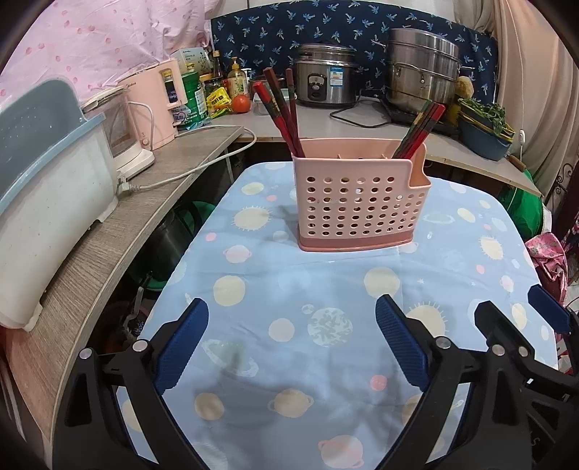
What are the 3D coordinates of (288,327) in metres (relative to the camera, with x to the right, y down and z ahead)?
(-0.002, 0.109, 0.245)

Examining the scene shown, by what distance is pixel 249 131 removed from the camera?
568 mm

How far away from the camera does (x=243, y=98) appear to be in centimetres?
71.5

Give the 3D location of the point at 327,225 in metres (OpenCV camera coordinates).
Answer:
(0.050, -0.012, 0.295)

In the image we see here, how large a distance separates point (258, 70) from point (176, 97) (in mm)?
648

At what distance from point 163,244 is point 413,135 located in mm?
559

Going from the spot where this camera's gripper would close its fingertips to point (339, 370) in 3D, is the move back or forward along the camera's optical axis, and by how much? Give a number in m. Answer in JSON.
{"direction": "forward", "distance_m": 0.073}

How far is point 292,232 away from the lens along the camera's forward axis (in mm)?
352

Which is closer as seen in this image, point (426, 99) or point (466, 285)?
point (466, 285)

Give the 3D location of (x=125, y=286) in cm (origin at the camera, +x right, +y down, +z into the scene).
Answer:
(-44.9, 14.0, 47.0)

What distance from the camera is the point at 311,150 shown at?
27.6 centimetres

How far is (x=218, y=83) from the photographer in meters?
0.742

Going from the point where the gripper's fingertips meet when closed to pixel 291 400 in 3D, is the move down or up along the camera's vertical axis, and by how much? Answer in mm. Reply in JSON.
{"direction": "down", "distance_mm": 138}

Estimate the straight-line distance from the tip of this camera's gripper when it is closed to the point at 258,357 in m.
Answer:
0.141

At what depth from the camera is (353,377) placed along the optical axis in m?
0.196

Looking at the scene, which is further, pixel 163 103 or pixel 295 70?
pixel 295 70

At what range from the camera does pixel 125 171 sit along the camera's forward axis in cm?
38.2

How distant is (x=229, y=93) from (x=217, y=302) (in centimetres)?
92.3

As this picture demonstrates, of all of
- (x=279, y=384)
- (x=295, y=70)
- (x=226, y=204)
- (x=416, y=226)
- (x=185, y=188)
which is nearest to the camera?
(x=279, y=384)

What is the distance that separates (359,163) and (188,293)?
0.275m

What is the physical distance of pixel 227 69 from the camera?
0.905 m

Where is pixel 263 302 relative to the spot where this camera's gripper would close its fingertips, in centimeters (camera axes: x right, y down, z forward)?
(-3.3, 5.0, 13.9)

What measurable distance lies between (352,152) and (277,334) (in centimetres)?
25.0

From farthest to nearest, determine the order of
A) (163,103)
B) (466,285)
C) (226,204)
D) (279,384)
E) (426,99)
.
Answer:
(426,99)
(163,103)
(226,204)
(466,285)
(279,384)

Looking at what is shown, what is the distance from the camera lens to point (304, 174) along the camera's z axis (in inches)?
9.47

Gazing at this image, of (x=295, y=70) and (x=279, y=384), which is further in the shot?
(x=295, y=70)

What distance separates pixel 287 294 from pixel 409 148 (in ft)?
0.767
